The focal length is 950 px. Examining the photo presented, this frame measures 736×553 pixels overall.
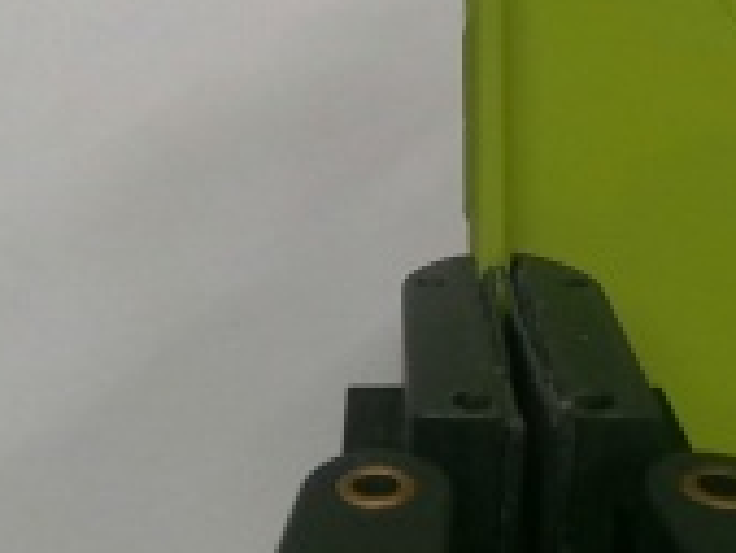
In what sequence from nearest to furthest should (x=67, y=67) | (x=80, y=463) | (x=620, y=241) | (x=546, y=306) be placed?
(x=546, y=306)
(x=620, y=241)
(x=80, y=463)
(x=67, y=67)

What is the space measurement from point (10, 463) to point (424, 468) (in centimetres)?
14.4

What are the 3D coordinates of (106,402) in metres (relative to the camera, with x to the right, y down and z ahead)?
(-0.054, 0.026, 0.196)

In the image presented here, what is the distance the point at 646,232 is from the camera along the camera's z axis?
0.106m

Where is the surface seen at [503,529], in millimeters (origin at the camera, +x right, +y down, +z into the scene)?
(11, 20, 74)

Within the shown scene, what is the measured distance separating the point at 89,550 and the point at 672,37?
0.138 metres

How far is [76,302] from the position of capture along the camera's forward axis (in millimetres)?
209

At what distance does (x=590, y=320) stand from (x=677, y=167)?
36mm

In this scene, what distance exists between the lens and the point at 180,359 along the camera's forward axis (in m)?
0.200

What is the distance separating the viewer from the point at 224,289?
0.683 feet

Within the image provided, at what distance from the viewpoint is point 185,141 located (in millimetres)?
229

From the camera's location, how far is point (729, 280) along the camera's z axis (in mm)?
104

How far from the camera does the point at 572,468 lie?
0.071m

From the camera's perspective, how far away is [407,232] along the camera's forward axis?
212 mm

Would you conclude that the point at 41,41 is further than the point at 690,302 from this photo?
Yes

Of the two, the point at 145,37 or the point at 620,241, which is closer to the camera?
the point at 620,241

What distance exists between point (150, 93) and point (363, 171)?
60mm

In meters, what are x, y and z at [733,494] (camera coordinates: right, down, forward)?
(0.026, 0.016, 0.067)

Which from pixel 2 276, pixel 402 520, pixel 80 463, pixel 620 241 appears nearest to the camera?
pixel 402 520

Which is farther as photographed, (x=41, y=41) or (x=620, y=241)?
(x=41, y=41)

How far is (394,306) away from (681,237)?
0.102 meters

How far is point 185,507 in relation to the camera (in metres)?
0.184

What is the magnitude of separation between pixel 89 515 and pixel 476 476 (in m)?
0.130
